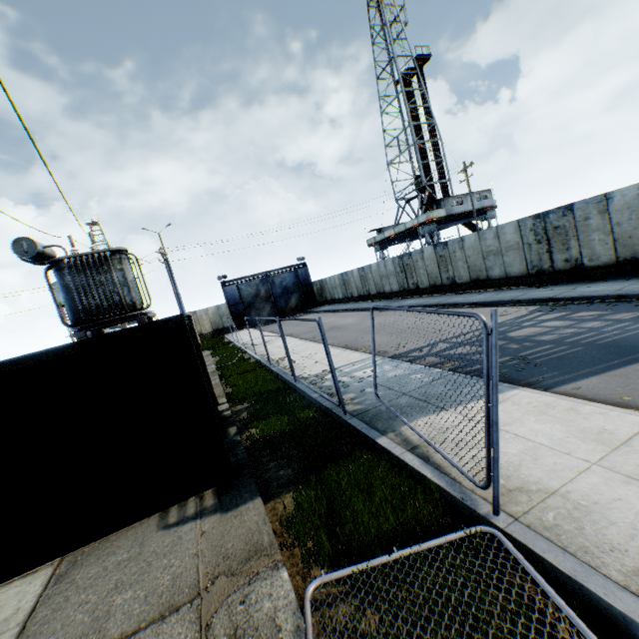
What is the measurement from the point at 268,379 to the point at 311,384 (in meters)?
3.04

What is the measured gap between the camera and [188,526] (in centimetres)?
464

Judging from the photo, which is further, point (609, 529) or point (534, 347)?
point (534, 347)

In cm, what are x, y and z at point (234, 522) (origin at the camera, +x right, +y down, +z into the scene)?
(-119, 284, 446)

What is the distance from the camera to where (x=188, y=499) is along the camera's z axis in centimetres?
534

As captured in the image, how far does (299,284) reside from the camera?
41.4m

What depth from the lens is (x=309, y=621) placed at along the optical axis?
110 inches

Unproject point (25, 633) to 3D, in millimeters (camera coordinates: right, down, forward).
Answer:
(-3279, 3501, 3562)

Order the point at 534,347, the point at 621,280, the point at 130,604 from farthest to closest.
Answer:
the point at 621,280 > the point at 534,347 > the point at 130,604

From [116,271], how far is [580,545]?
15479 mm

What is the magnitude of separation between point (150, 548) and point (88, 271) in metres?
11.6

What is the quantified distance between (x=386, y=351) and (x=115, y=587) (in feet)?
31.8

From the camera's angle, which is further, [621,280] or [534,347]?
[621,280]

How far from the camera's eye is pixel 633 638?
91.7 inches

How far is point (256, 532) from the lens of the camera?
4.16 metres

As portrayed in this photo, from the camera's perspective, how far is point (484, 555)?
308 cm

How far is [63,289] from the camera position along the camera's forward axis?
500 inches

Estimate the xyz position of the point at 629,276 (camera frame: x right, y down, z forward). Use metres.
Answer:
(12.11, -1.70, 12.48)

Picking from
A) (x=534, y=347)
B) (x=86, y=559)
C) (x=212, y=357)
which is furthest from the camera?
(x=212, y=357)

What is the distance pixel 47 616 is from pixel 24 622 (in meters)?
0.28

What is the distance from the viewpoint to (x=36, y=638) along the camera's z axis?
3.46 m

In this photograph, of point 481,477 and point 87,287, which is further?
point 87,287

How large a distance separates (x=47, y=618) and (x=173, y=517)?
5.19 ft
